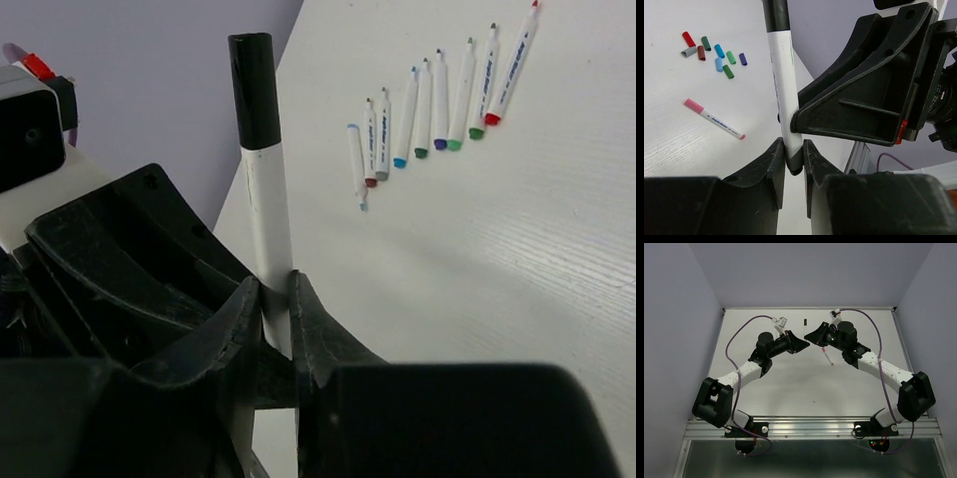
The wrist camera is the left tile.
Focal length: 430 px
Q: What is the Euclidean distance from the gripper fingertips to the long black cap at (x=253, y=91)?
A: 6.5 centimetres
